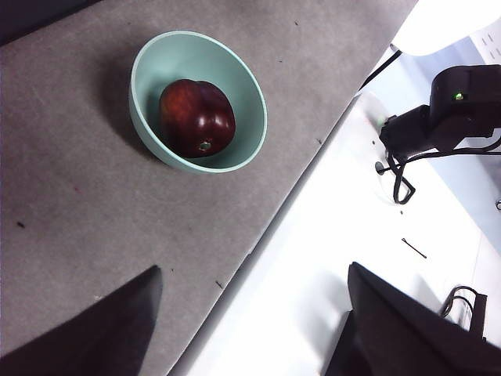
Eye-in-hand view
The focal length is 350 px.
The left-right offset of the teal bowl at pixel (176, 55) with respect to the end effector is 69mm to the left.
Lining the jaws up with the red apple requires a translation of 47mm to the left and 24mm up.
For the fingers to point right at the teal bowl, the wrist-cam view says move up.
The gripper's remaining advance to be level with the red apple is 177mm.
The forward distance from the fingertips along the gripper's axis to the teal bowl is 221mm.
